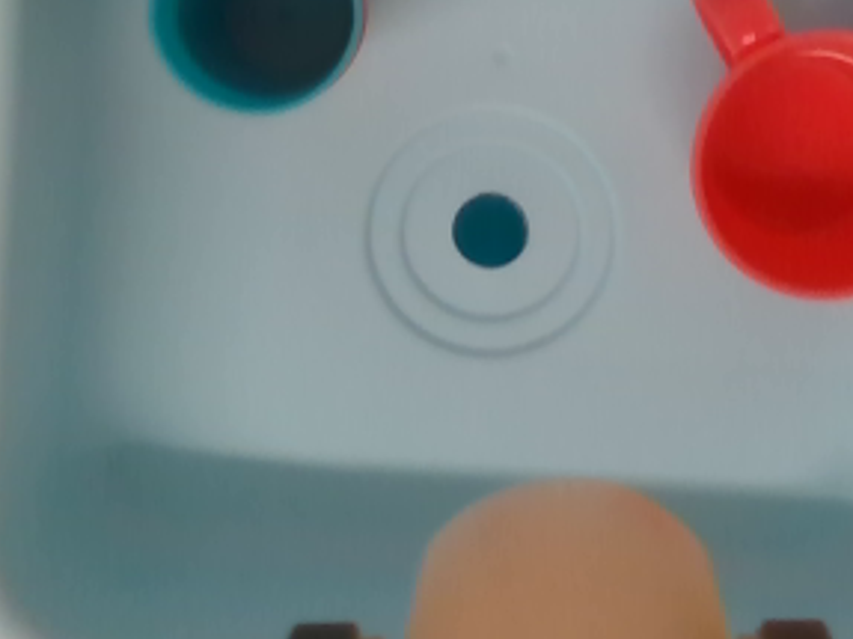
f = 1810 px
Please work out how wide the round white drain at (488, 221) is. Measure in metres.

Approx. 0.058 metres

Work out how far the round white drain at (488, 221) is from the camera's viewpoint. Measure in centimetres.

Approx. 43.3 centimetres

